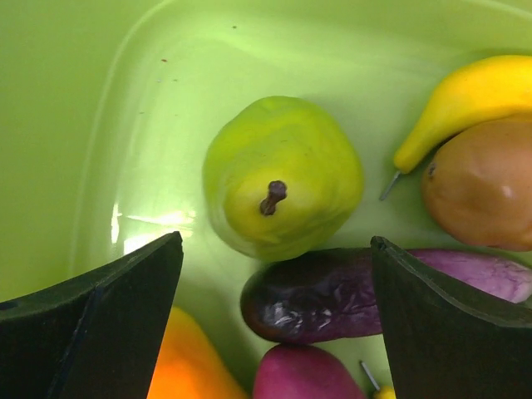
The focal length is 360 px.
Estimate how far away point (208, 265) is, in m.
0.196
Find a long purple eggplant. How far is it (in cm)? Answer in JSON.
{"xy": [306, 302], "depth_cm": 16.3}
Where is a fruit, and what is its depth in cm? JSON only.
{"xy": [519, 187], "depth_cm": 14.8}
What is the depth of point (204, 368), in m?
0.166
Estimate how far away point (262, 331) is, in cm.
16.9
